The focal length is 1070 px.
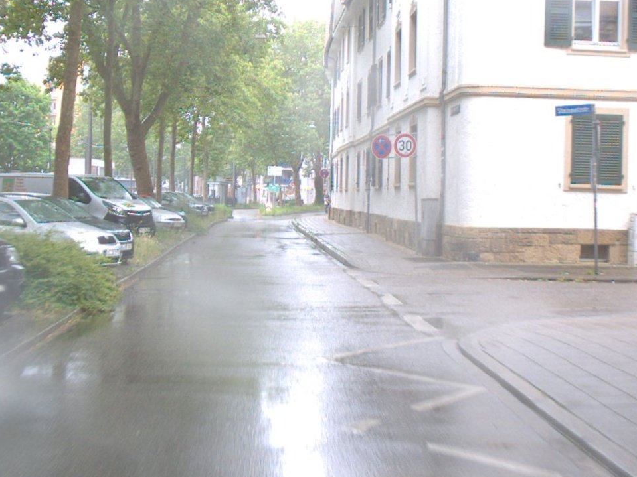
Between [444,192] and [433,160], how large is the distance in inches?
34.8

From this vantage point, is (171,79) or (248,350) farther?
(171,79)

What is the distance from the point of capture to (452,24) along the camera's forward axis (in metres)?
26.0

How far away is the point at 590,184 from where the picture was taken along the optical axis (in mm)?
24500

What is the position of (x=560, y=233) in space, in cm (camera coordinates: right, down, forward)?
(548, -11, 2450)

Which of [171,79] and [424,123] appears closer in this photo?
[424,123]

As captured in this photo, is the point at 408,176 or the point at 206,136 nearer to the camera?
the point at 408,176

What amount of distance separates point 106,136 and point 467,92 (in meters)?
15.1

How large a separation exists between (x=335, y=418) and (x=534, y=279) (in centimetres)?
1478

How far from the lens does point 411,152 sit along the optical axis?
27.3 m

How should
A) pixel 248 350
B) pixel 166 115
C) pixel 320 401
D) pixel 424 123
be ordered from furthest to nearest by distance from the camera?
pixel 166 115
pixel 424 123
pixel 248 350
pixel 320 401

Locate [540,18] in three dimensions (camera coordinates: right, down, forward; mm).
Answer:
(5012, -4756, 24259)

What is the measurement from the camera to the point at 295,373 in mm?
9206

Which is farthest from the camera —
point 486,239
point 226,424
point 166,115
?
point 166,115

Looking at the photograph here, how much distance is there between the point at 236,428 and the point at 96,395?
1.58m

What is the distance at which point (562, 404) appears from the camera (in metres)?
8.02

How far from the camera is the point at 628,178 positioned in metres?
24.7

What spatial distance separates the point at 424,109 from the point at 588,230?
5439 mm

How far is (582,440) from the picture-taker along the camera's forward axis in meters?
6.92

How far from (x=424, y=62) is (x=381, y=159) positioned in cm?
272

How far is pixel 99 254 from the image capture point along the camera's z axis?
1698cm

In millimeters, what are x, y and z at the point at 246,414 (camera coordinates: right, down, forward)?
(-496, 1165, 7455)

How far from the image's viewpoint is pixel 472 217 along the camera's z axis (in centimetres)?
2429
